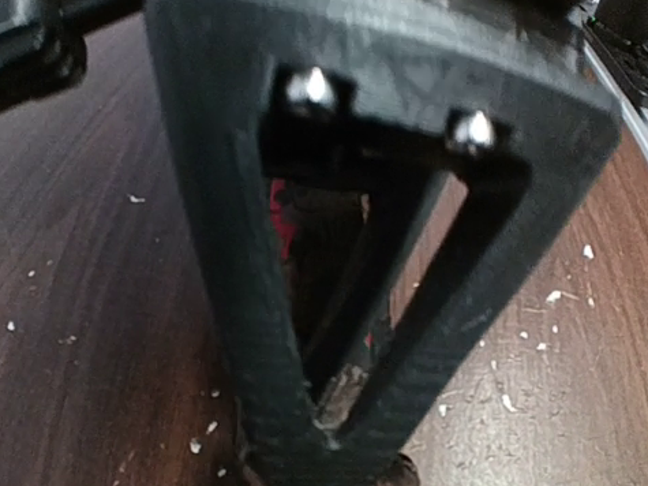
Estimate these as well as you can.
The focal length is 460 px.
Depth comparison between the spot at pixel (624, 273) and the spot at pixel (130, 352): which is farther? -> It's the spot at pixel (624, 273).
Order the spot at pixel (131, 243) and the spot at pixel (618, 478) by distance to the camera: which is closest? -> The spot at pixel (618, 478) is nearer.
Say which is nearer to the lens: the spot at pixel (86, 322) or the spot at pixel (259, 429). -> The closer one is the spot at pixel (259, 429).
